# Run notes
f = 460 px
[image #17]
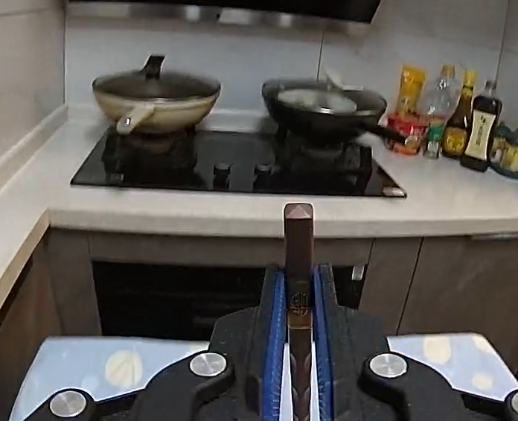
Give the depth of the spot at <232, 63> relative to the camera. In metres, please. approximately 1.330 meters
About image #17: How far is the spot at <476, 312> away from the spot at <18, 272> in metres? approximately 1.079 meters
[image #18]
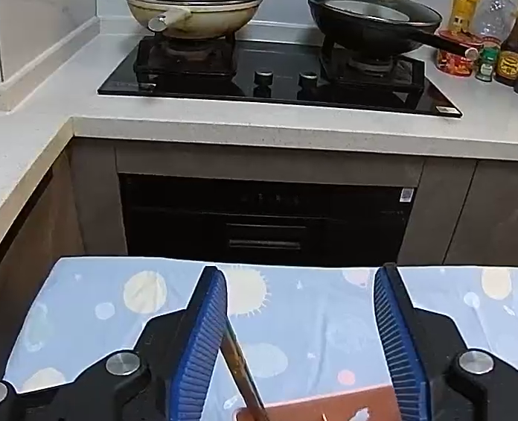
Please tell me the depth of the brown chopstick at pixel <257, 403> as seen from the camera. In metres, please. approximately 0.256 meters
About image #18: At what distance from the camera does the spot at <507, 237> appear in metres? approximately 0.981 meters
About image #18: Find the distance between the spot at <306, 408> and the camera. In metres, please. approximately 0.277 meters
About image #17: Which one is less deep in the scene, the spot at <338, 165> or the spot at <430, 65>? the spot at <338, 165>
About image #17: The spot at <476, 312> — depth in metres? approximately 1.111 meters
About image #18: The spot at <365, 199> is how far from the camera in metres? approximately 0.903 meters
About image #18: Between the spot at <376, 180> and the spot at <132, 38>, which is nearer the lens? the spot at <376, 180>
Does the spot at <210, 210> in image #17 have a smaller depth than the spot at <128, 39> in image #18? yes
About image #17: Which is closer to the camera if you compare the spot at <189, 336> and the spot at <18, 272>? the spot at <18, 272>
